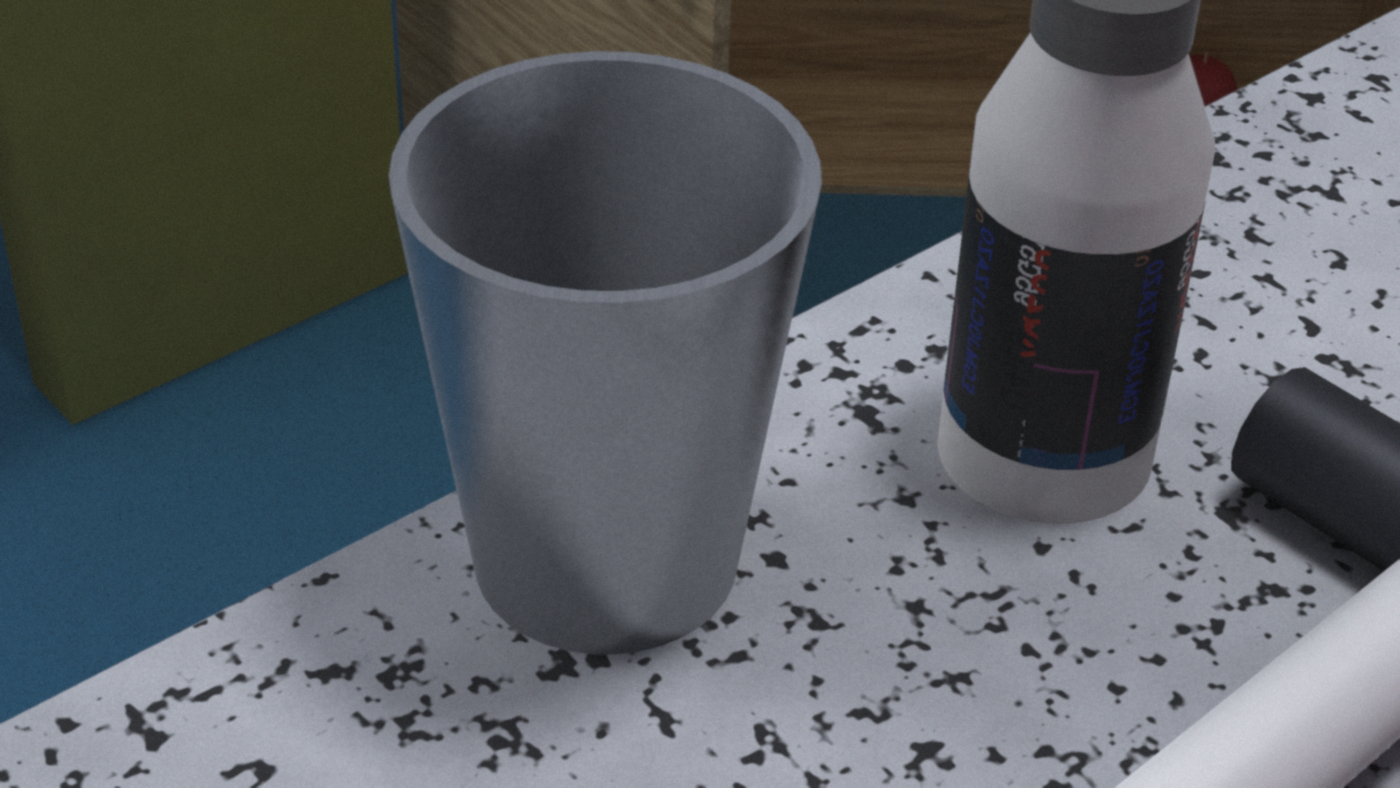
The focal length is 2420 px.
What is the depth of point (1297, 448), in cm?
48.4
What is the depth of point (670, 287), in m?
0.398
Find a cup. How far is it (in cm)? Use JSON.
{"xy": [605, 386], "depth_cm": 41.0}
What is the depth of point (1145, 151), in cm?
44.2
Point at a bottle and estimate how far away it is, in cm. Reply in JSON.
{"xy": [1076, 260], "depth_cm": 45.3}
